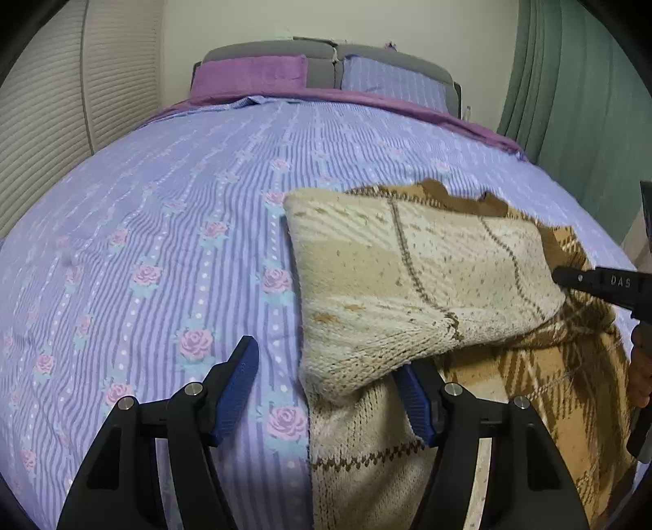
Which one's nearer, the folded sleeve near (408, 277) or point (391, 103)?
the folded sleeve near (408, 277)

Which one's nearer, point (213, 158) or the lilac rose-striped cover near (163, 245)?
the lilac rose-striped cover near (163, 245)

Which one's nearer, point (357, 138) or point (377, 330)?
point (377, 330)

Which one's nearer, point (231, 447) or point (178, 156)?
point (231, 447)

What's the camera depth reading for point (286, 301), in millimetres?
138 mm

